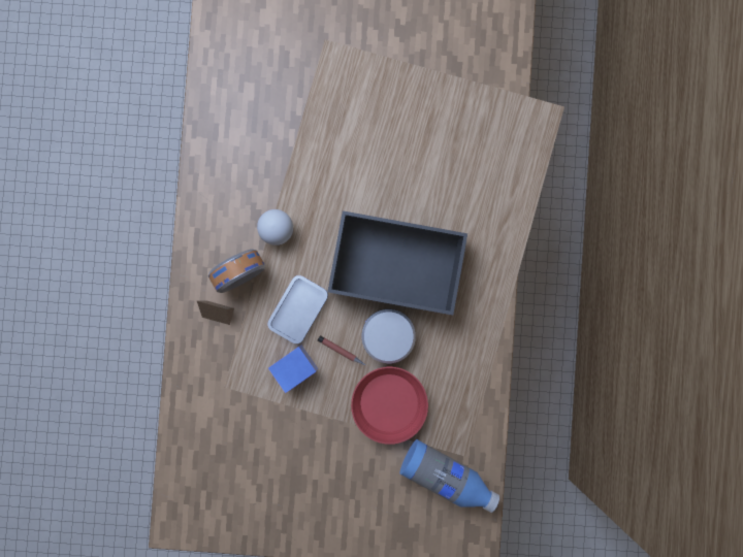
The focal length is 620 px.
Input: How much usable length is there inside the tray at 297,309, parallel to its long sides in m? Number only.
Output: 0.090
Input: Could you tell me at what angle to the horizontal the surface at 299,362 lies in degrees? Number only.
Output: 1
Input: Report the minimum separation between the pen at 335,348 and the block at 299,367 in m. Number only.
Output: 0.025
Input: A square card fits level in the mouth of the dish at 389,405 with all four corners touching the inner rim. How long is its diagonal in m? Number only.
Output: 0.117
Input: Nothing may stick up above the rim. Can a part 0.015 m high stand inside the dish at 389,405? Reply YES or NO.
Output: YES
